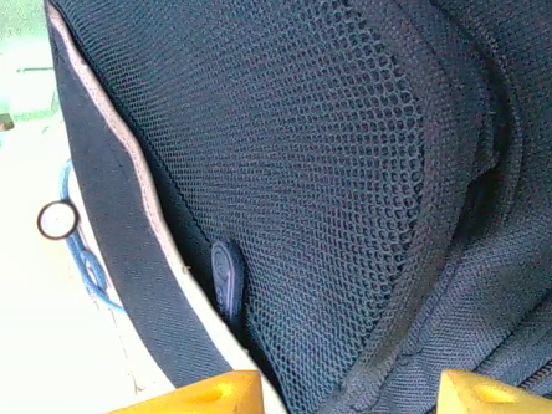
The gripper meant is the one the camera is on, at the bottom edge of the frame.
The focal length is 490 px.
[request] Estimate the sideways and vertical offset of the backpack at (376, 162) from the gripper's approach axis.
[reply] right 0.005 m; up 0.035 m
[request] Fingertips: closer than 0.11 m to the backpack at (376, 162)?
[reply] yes
